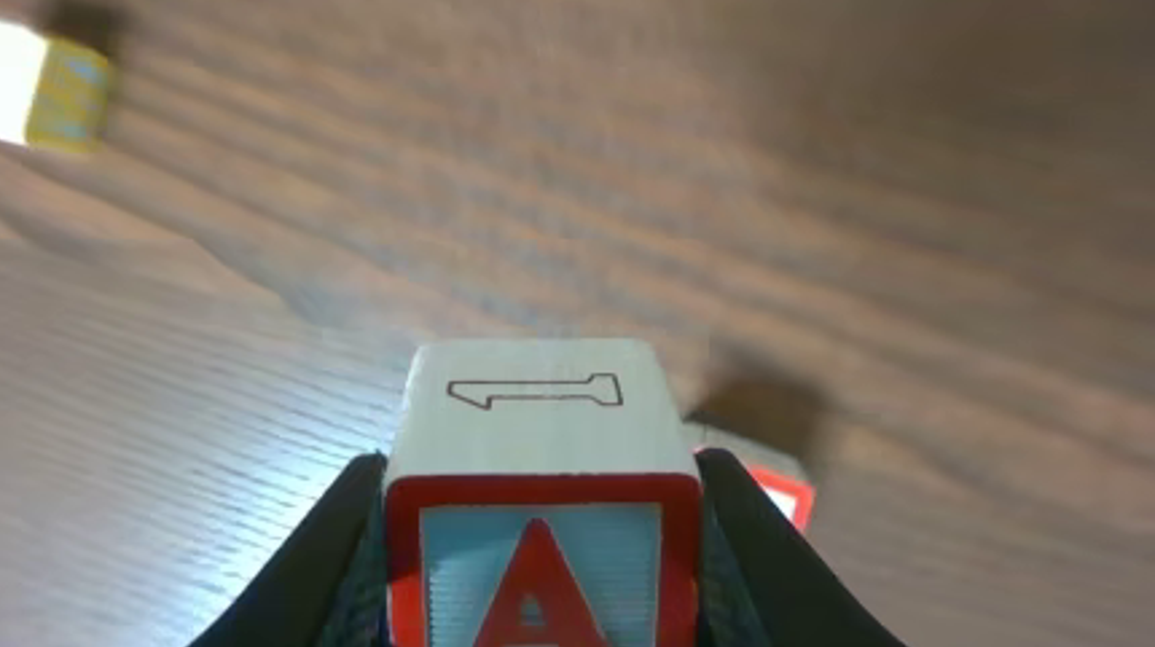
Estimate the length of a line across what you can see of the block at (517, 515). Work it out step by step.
Physical span: about 2.8 cm
Endpoints: (385, 515), (699, 515)
Span in pixels = 699 - 385 = 314 px
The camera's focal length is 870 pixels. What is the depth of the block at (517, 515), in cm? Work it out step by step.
Distance from the camera = focal length * physical span / span in pixels = 870 * 2.8 / 314 = 7.8 cm
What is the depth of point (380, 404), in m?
0.24
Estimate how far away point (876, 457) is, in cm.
21.8
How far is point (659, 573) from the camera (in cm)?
7.6
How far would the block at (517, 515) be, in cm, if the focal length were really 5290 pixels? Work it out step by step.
Distance from the camera = focal length * physical span / span in pixels = 5290 * 2.8 / 314 = 47.2 cm
